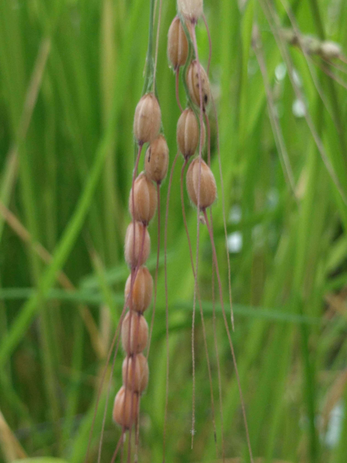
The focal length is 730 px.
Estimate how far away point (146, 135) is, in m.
0.105
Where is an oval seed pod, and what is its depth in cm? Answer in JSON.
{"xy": [177, 44], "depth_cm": 10.6}
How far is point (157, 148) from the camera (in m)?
0.107
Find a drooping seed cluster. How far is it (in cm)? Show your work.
Position in the image: (138, 259)
Opposite edges: (124, 431), (151, 93)
Span in the image = √((151 - 124)² + (431 - 93)²) = 339 px
Real span ≈ 5.0 cm
Distance from the camera = focal length · real span / span in the image = 730 · 5.0 / 339 = 10.8 cm
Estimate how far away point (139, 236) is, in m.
0.107
